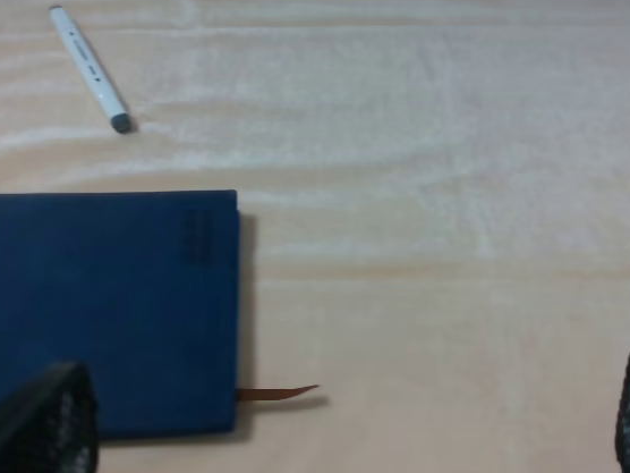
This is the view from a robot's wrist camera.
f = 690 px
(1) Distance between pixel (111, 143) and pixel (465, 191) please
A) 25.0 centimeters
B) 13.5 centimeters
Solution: A
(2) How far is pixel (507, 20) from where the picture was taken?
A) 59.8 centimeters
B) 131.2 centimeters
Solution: A
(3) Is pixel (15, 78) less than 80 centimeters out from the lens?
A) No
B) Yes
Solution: B
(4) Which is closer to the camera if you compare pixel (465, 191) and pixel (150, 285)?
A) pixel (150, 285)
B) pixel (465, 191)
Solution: A
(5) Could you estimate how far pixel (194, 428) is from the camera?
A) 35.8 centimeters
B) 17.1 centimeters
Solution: A
